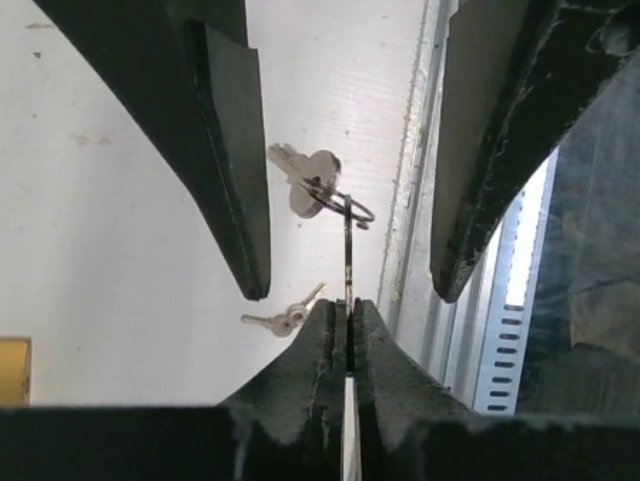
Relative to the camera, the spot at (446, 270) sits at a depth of 12.0 cm.
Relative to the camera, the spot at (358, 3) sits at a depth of 37.4 cm.
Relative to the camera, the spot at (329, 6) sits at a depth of 37.0 cm.
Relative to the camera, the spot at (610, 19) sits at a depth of 6.7 cm.
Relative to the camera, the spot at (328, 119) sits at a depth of 37.5 cm.
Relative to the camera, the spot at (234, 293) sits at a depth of 36.7 cm.
